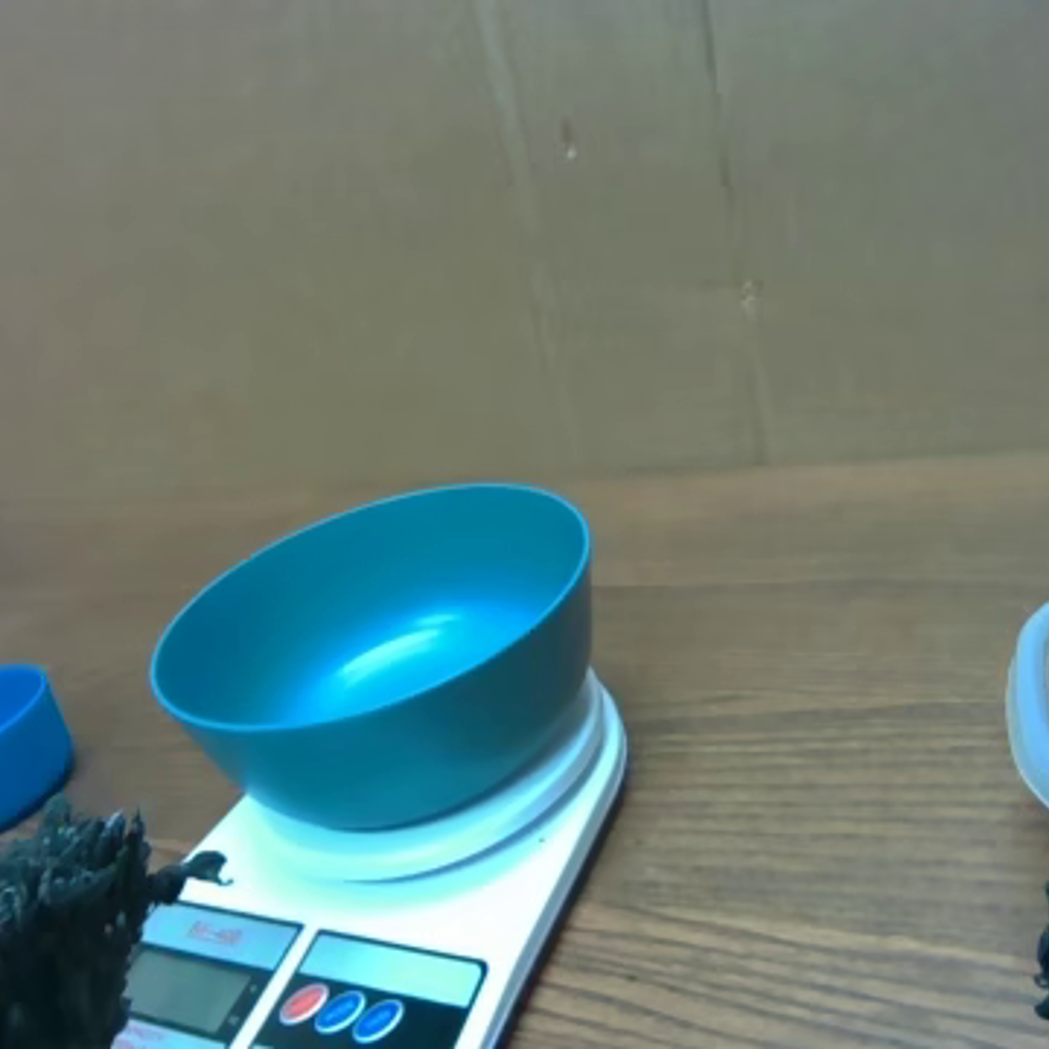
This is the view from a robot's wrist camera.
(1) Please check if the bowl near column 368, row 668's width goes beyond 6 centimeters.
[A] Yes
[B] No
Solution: A
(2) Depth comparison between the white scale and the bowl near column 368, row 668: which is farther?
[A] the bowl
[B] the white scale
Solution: A
